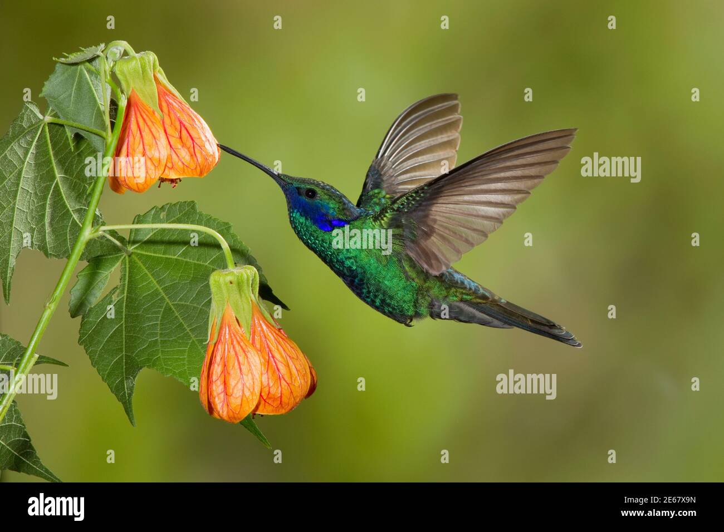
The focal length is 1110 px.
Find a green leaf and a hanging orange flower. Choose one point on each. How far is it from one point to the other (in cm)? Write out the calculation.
Green leaf: pixel (154, 299), depth: about 34.2 cm
Hanging orange flower: pixel (250, 354), depth: about 31.9 cm
Gap across the image: about 3.5 cm
Depth gap = 34.2 - 31.9 = 2.3 cm
Straight-line distance = sqrt(gap across the image^2 + depth gap^2) = sqrt(3.5^2 + 2.3^2) = 4.2 cm
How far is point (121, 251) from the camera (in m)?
0.350
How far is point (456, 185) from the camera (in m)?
0.363
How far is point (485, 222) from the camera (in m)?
0.367
